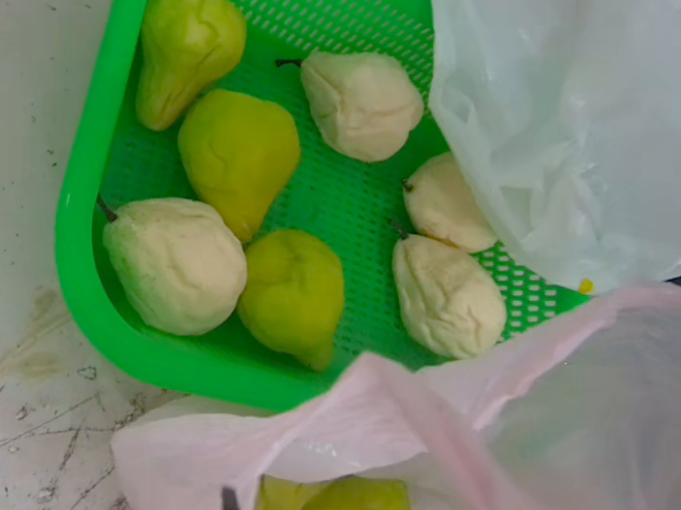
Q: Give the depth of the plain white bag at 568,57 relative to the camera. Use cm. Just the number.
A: 46.5
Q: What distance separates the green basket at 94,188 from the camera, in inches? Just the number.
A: 11.0
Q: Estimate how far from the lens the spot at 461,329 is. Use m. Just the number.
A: 0.479
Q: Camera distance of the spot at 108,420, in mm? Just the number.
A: 368
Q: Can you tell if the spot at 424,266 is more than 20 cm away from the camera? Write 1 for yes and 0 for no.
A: 1
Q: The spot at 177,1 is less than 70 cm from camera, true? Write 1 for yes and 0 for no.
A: 1
